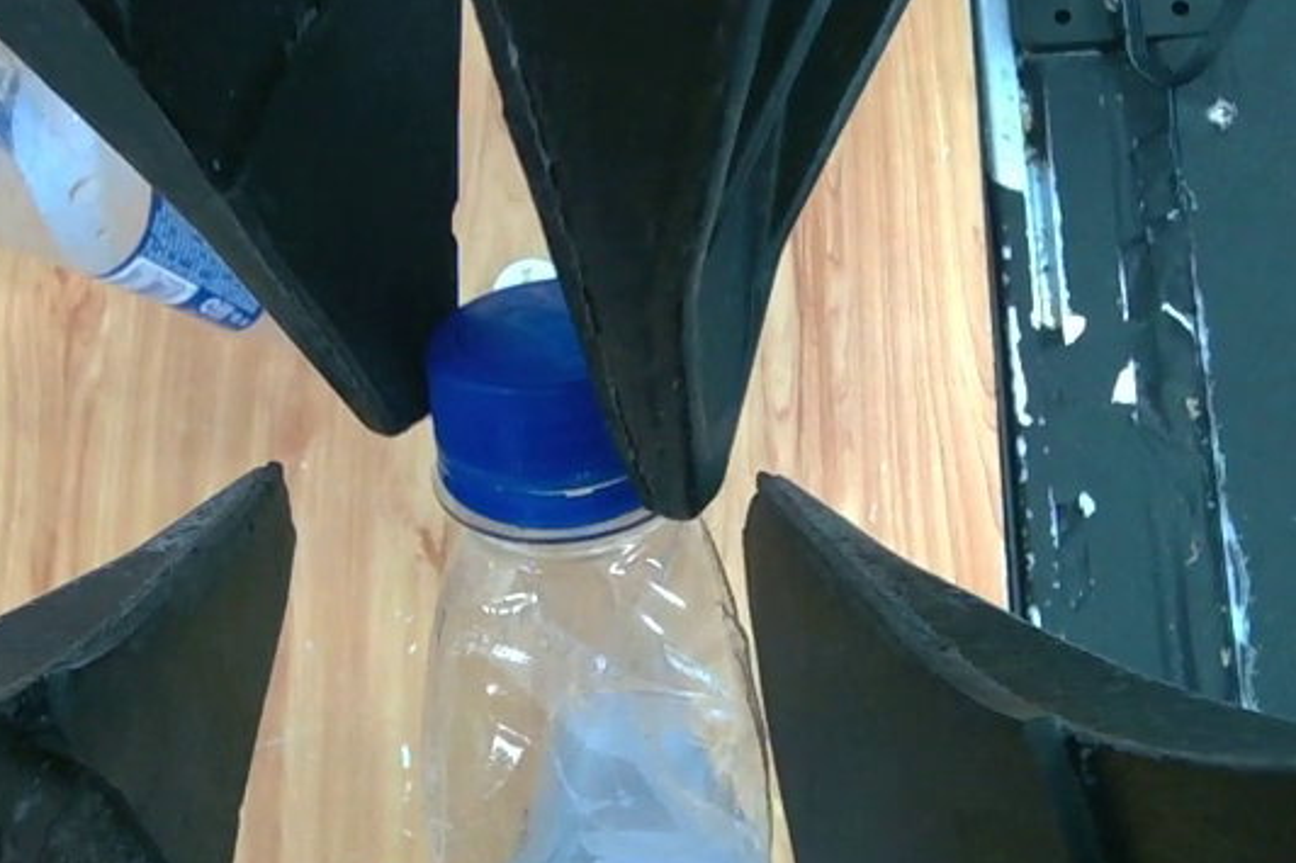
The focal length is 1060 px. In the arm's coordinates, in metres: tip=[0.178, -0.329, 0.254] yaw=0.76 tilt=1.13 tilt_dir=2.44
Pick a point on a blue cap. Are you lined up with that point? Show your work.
Blue cap: at (533, 472)
Where the gripper would land if it went straight down: (517, 494)
Gap right in the image ~ 0.011 m
Gap up in the image ~ -0.002 m
Image right, in the arm's axes = (cos(yaw), sin(yaw)) = (cos(0.76), sin(0.76)) = (0.725, 0.689)
Image up, in the arm's axes = (-sin(yaw), cos(yaw)) = (-0.689, 0.725)
Move = gap right * image right + gap up * image up = 0.011 * (0.725, 0.689) + (-0.002) * (-0.689, 0.725) = (0.009, 0.006) m
Goal = tip + move = (0.178, -0.329) + (0.009, 0.006) = (0.187, -0.323) m
Distance to move = sqrt(0.009**2 + 0.006**2) = 0.011 m
Lined up (within 0.02 m)? 0.011 < 0.02, so yes
